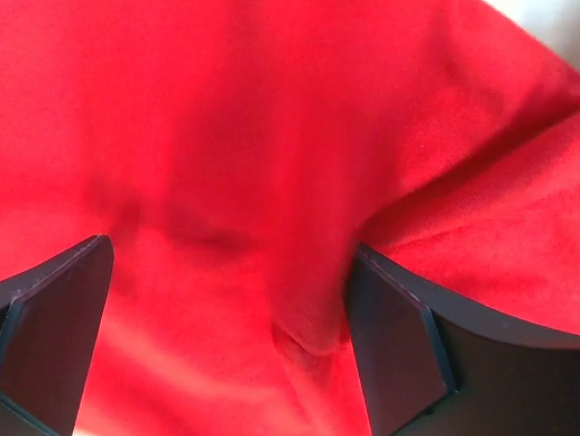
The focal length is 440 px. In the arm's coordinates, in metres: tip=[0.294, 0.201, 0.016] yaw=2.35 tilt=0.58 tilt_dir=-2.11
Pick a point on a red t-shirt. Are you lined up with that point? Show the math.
Red t-shirt: at (241, 102)
Where the gripper would land: (221, 251)
Error right in the picture: about 0.005 m
Error up in the picture: about 0.050 m
Picture right, in the arm's axes = (cos(yaw), sin(yaw)) = (cos(2.35), sin(2.35)) = (-0.703, 0.711)
Picture up, in the arm's axes = (-sin(yaw), cos(yaw)) = (-0.711, -0.703)
Move = error right * picture right + error up * picture up = 0.005 * (-0.703, 0.711) + 0.050 * (-0.711, -0.703) = (-0.039, -0.032) m
Target = tip + move = (0.294, 0.201) + (-0.039, -0.032) = (0.255, 0.169) m
Length of the move = sqrt((-0.039)^2 + (-0.032)^2) = 0.050 m
Lined up (within 0.02 m)? 0.050 >= 0.02, so no
